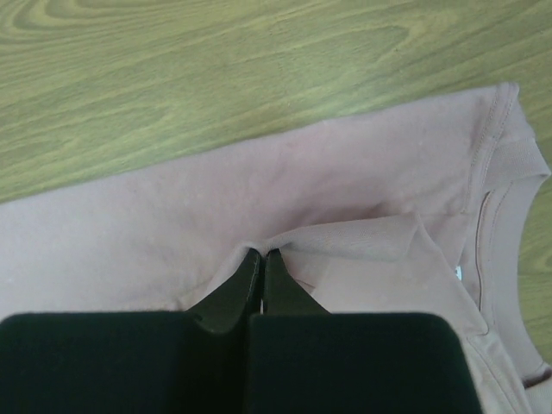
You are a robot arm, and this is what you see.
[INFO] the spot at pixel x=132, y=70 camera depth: 20 centimetres
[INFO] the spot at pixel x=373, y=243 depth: 20 centimetres
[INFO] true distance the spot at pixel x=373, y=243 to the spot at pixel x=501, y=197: 9 centimetres
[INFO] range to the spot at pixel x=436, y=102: 20 centimetres
